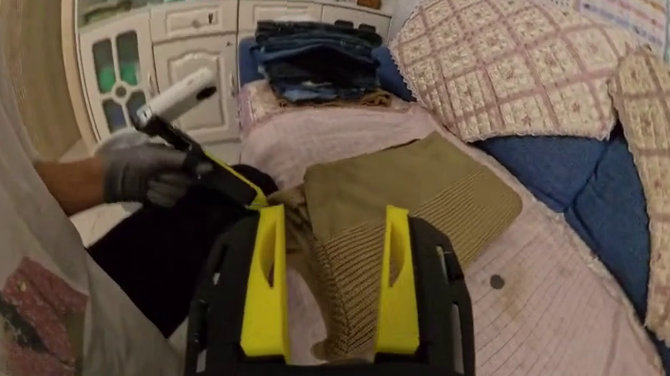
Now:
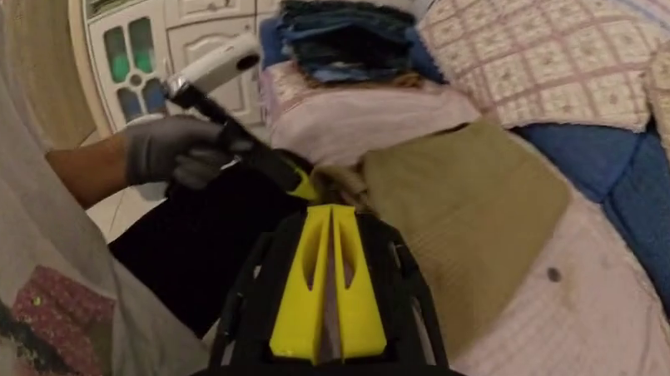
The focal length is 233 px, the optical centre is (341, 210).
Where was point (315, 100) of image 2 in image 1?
[283, 118]
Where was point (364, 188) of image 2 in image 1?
[302, 201]
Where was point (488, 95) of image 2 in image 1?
[451, 110]
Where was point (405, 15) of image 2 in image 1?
[374, 35]
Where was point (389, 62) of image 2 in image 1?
[357, 82]
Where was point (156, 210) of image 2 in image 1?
[130, 219]
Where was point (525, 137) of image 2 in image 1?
[485, 150]
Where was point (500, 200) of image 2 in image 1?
[437, 209]
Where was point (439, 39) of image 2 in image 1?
[408, 57]
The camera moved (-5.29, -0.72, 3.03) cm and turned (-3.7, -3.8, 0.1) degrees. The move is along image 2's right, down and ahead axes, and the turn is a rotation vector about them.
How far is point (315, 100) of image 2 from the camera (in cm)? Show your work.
Same point in image 1: (283, 118)
Lens distortion: too large to triangulate
Depth by eye ≈ 51.7 cm
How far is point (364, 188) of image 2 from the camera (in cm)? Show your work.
Same point in image 1: (302, 201)
Lens distortion: small
With the camera's turn undone = (302, 201) rotated by (3.7, 3.8, -0.1) degrees = (318, 186)
Disparity in x = 318 - 364 = -46 px
Pixels from centre = 318 - 341 = -23 px
Depth = (focal length × move right - pixels from centre × move ahead) / disparity = (233 × (-5.29) - (-23) × 3.03) / (-46) = (-1232.57 - (-69.69)) / (-46) = -1162.88 / (-46) = 25.3 cm
